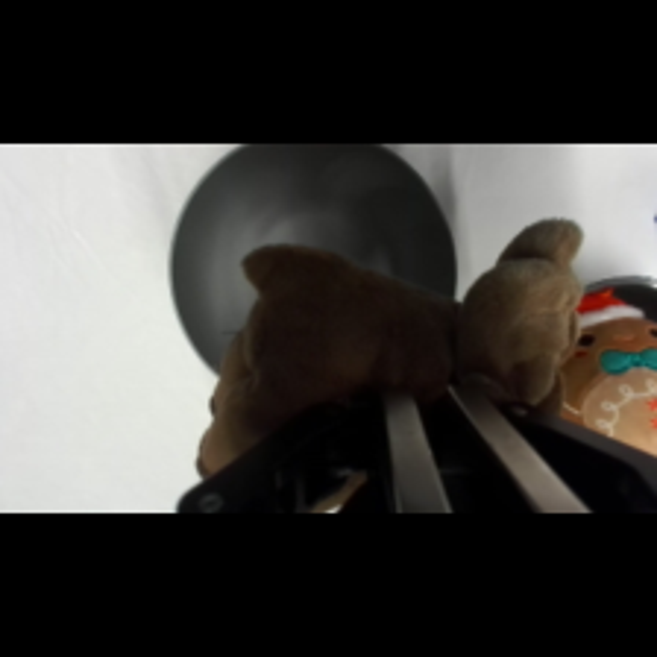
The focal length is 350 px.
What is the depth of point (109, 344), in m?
0.29
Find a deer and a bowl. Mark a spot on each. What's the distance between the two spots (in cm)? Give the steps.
Deer: pixel (344, 344), depth ≈ 12.0 cm
Bowl: pixel (294, 221), depth ≈ 26.1 cm
Offset in the image plane ≈ 9.2 cm
Depth offset = 26.1 - 12.0 = 14.1 cm
Distance = √(offset in the image plane² + depth offset²) = √(9.2² + 14.1²) = 16.8 cm
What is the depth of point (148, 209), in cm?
26.3
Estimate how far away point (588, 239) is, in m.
0.27
